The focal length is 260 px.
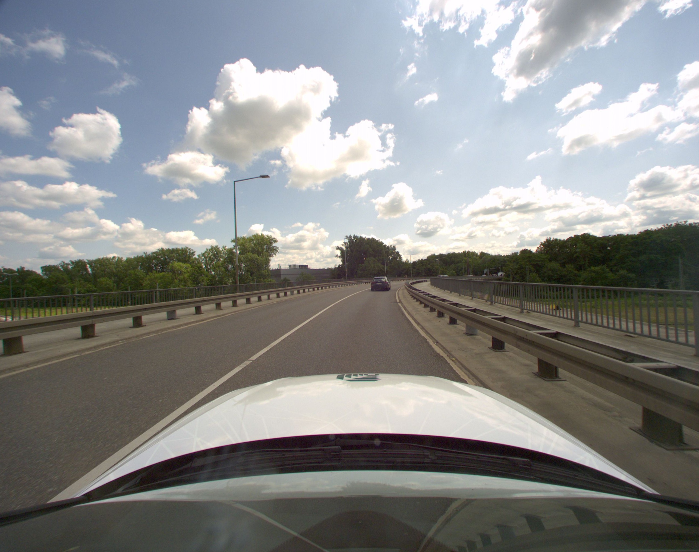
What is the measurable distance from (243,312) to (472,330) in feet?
30.3

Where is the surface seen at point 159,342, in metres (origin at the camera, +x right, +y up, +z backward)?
(-4.71, -1.62, -6.31)

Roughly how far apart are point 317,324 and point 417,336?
3.34 m

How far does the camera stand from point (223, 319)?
9.72 metres

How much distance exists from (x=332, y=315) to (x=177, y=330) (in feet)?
16.4

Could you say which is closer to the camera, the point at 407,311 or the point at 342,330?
the point at 342,330

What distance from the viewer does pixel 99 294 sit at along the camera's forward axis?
924cm

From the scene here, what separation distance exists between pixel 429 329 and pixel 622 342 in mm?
3667

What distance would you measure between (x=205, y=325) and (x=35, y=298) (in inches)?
179

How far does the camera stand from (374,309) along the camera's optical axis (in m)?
11.8

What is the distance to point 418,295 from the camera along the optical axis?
11873mm

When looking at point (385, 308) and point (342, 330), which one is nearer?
point (342, 330)

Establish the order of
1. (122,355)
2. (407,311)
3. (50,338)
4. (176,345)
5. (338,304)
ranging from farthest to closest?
(338,304) → (407,311) → (50,338) → (176,345) → (122,355)

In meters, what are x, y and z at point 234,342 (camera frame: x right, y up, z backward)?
(-2.80, -1.58, -6.12)

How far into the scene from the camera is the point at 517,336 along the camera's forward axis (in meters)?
3.77

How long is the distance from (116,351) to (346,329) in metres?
5.17

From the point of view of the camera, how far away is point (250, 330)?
7.52 metres

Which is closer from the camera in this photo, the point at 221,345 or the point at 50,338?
the point at 221,345

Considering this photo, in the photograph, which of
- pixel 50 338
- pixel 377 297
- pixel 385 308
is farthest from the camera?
pixel 377 297

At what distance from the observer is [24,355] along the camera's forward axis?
4.94m

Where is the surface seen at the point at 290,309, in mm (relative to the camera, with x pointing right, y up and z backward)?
(-3061, -1631, -12444)

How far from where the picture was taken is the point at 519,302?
29.3 feet

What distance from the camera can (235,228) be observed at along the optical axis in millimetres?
18758
